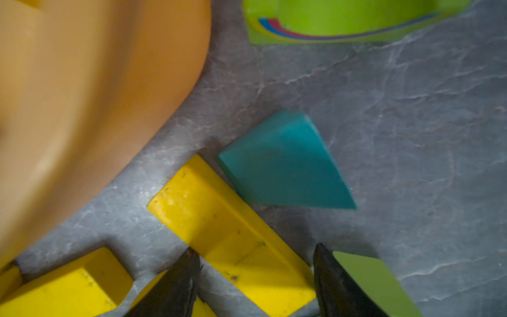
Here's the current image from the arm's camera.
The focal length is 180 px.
**Question:** Does the yellow block at pixel column 198, row 206 lie closer than 3 inches to the tips of the claw?
(a) Yes
(b) No
**Answer:** (a)

